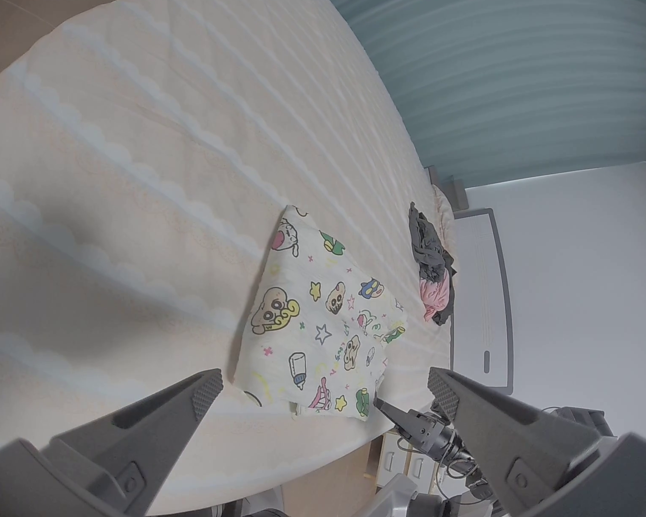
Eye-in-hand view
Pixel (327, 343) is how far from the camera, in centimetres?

Around 24.1 centimetres.

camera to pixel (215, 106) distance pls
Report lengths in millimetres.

Around 200 millimetres.

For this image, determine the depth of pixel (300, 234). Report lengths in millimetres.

Around 242 millimetres.

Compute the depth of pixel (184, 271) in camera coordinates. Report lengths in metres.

Around 0.162 metres.

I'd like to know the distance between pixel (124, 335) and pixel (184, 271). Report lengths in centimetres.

Around 6.8 centimetres.

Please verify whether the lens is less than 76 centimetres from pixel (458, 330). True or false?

False.

